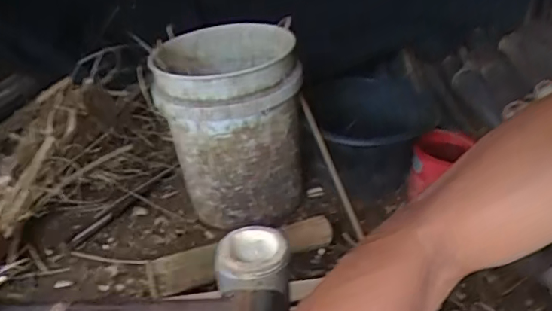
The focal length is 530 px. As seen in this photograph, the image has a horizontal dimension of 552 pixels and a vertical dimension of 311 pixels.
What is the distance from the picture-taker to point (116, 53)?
1.275 meters

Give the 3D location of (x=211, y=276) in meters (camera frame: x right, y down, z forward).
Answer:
(-0.116, 0.220, 0.962)

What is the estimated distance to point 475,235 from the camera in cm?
33.2

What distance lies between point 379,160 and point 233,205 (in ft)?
1.090

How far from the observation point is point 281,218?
1168 millimetres

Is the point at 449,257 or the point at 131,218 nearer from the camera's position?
the point at 449,257

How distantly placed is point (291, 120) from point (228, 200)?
0.686 feet

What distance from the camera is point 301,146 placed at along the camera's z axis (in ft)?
3.774

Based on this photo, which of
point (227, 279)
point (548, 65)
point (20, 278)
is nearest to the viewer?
point (227, 279)

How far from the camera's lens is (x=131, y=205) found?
3.941 ft

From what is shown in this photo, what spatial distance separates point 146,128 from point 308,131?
1.597ft

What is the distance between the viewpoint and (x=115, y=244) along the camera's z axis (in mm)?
1119

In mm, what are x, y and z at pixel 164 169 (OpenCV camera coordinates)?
(-280, 36, 1328)

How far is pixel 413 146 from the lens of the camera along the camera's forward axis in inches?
46.49

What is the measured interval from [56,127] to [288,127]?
1.917 feet

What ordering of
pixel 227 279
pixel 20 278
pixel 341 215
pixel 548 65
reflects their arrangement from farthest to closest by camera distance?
pixel 548 65 > pixel 341 215 > pixel 20 278 > pixel 227 279

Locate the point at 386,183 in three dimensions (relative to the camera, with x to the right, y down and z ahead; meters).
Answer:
(0.254, 0.064, 1.214)

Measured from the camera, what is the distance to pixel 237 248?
495 millimetres

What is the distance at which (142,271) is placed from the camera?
3.375 feet

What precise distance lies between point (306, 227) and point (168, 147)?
0.529 metres

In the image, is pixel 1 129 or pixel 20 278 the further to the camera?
pixel 1 129

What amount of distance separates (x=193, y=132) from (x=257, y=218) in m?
0.250
